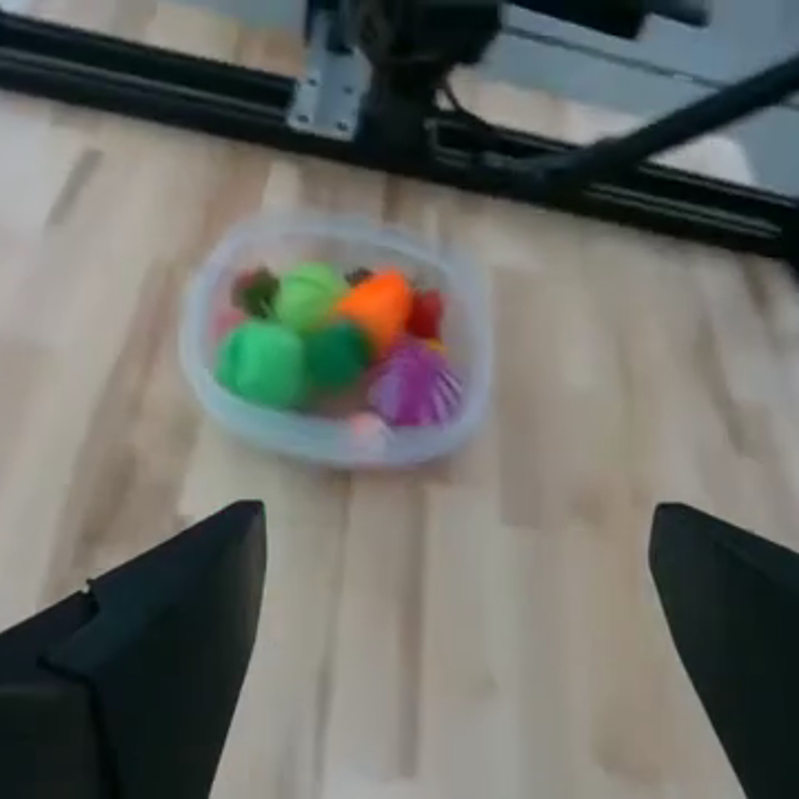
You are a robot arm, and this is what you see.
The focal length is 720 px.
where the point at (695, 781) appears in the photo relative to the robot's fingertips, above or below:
below
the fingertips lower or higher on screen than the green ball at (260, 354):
lower
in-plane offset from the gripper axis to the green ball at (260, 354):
3.7 inches left and 2.6 inches down
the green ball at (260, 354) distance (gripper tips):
13.7 inches
